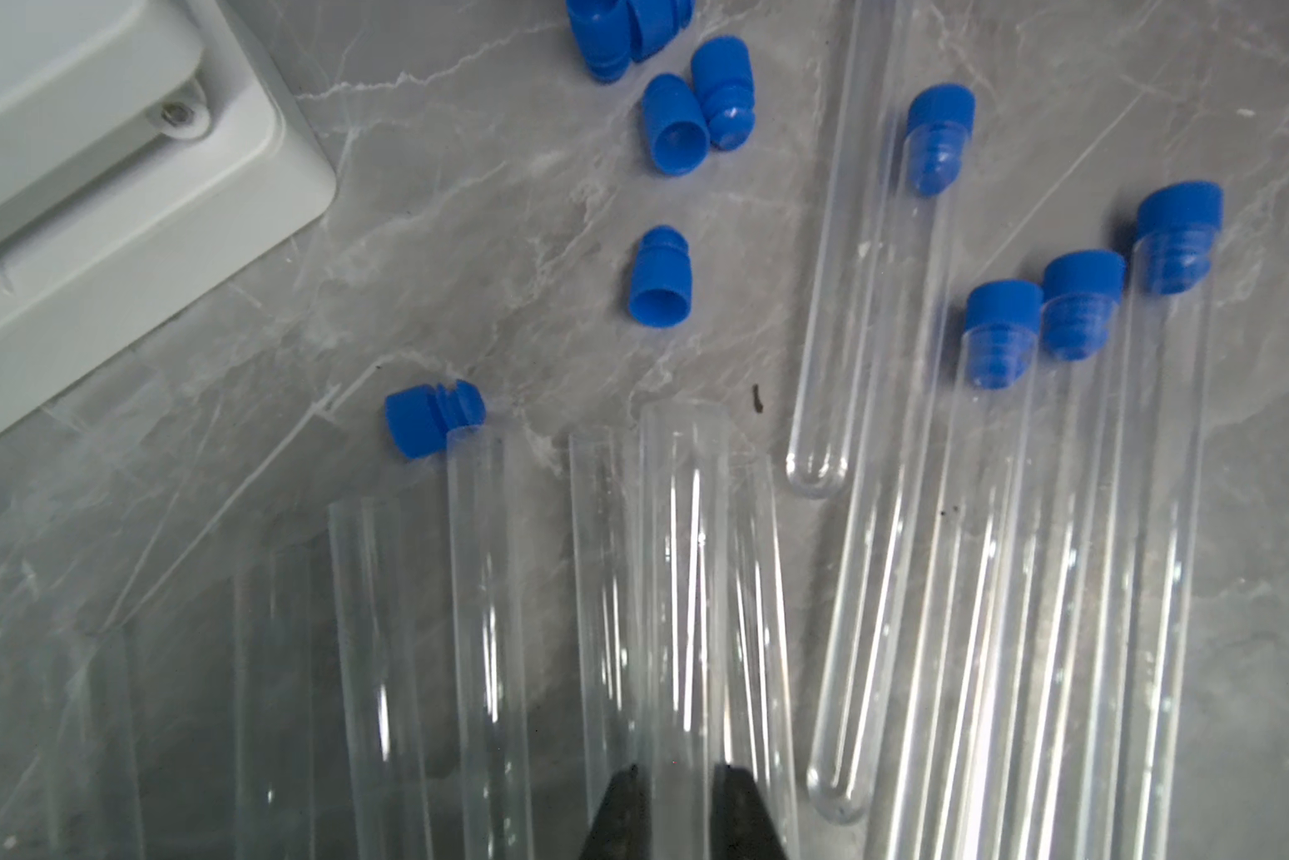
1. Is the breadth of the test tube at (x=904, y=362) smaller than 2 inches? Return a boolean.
True
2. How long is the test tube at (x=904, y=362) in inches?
6.4 inches
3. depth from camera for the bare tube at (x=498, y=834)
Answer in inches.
5.1 inches
